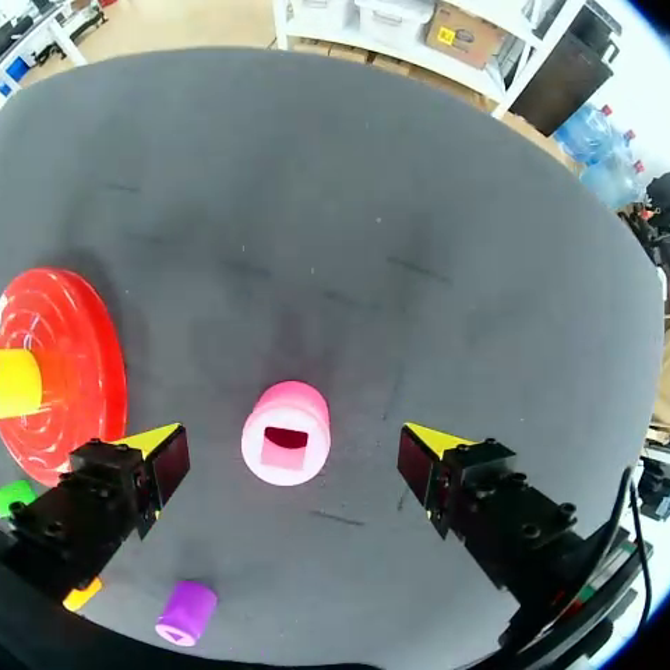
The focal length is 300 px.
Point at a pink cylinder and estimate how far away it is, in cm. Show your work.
Position in the image: (286, 438)
Edge pixels: (243, 433), (330, 433)
Apparent size = 330 - 243 = 87 px
Physical size ≈ 3.2 cm
Distance from the camera = focal length · physical size / apparent size = 300 · 3.2 / 87 = 11.0 cm
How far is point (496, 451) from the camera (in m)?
0.068
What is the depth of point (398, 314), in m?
0.160
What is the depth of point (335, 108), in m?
0.170
